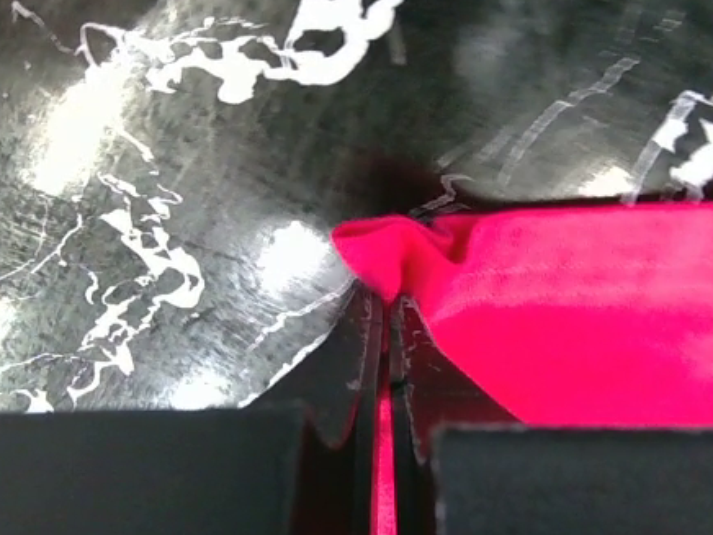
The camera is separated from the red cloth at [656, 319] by 14.4 cm.
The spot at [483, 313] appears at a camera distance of 14.7 cm.
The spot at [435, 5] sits 12.5 cm from the camera.
